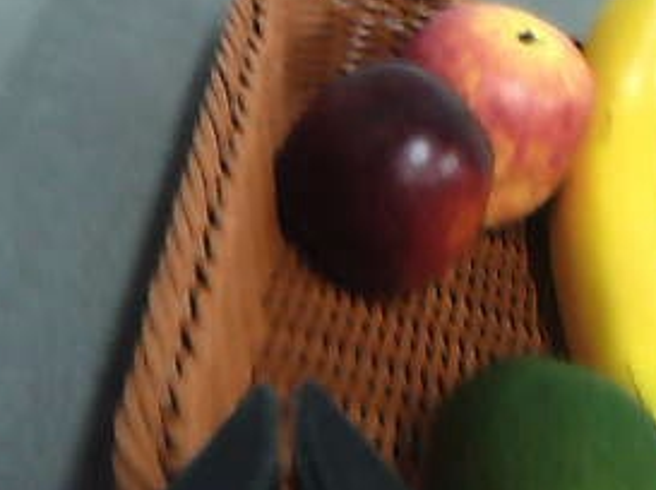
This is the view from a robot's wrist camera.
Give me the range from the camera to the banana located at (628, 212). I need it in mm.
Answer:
354 mm.
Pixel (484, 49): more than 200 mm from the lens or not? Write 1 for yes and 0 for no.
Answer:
1
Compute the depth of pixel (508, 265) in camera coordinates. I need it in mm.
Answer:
380 mm.
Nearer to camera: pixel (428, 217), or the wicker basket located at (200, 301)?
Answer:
The wicker basket located at (200, 301).
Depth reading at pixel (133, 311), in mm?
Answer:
299 mm.
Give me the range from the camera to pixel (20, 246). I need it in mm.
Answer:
299 mm.
